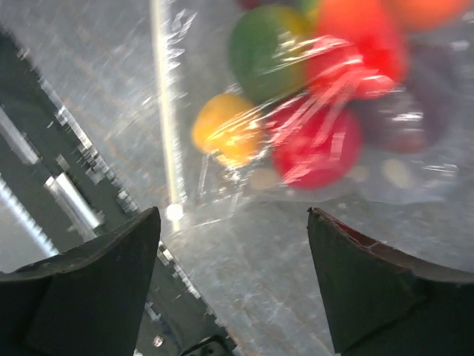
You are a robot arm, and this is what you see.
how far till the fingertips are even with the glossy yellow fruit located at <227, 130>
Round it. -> The glossy yellow fruit located at <227, 130> is 10 centimeters ahead.
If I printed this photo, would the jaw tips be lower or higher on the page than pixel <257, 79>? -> The jaw tips are lower in the photo.
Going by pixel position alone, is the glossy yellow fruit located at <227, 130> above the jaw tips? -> Yes.
